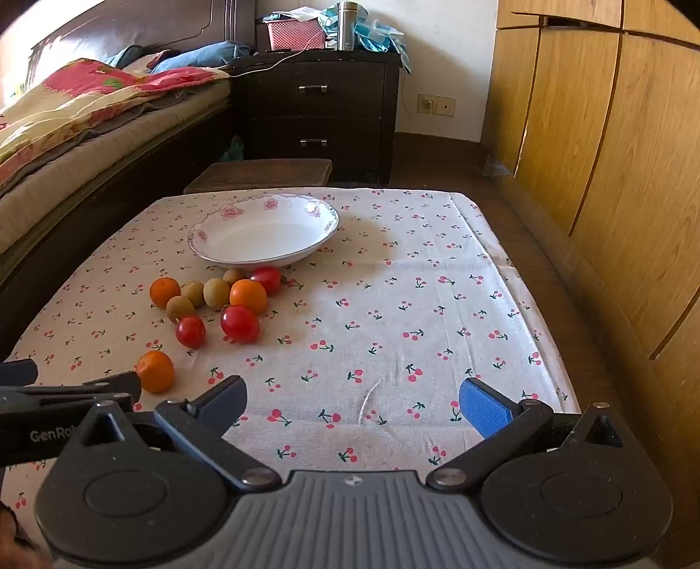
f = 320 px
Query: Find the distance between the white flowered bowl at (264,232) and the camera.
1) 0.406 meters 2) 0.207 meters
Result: 1)
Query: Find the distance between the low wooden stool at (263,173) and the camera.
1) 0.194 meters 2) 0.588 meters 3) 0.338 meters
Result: 2)
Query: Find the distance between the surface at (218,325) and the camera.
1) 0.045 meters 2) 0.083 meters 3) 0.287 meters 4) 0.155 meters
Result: 3)
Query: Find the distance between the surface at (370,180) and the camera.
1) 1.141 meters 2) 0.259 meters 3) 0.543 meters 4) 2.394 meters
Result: 1)
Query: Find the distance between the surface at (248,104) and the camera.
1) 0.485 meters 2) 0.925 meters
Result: 2)
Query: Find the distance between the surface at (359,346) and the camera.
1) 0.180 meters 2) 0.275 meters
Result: 2)
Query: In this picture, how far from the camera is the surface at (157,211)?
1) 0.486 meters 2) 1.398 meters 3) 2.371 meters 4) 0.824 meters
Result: 1)
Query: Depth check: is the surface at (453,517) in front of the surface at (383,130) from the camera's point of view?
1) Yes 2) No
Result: 1)
